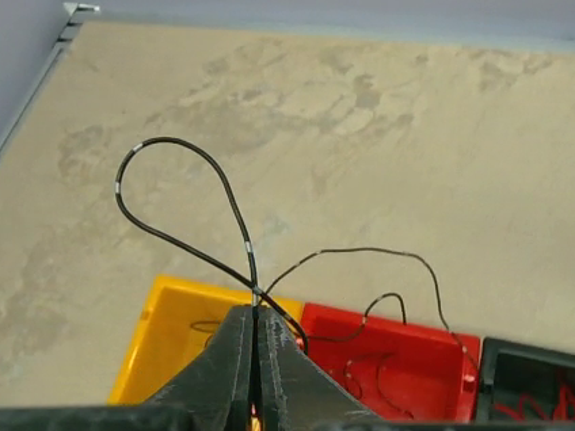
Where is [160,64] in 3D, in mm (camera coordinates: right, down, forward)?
(-152, -180, 646)

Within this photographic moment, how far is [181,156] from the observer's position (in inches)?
22.41

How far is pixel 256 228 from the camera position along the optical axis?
509 millimetres

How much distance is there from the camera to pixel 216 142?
0.570m

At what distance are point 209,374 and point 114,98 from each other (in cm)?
59.6

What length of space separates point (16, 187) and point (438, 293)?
46.3 cm

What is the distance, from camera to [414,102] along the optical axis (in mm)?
552

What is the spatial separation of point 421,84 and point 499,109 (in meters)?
0.081

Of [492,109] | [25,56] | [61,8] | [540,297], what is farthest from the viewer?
[61,8]

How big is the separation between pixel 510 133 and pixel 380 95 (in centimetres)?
13.2

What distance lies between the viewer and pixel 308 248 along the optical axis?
489mm

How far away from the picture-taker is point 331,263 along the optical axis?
1.567ft

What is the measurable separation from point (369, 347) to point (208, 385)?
0.322 metres

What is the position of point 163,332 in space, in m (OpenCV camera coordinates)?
(-0.099, 0.093, 0.416)

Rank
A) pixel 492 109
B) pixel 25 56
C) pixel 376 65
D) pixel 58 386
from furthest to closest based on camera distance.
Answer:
pixel 25 56, pixel 376 65, pixel 492 109, pixel 58 386

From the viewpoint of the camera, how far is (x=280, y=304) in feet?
1.267

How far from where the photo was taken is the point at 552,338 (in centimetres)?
41.5

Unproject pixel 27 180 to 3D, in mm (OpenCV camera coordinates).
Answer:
(-293, -39, 590)

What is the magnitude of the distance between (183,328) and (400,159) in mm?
258

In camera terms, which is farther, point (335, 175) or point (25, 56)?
point (25, 56)

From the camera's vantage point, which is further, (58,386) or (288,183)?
(288,183)

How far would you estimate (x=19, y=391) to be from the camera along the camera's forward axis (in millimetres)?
464

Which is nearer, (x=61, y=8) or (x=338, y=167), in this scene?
(x=338, y=167)
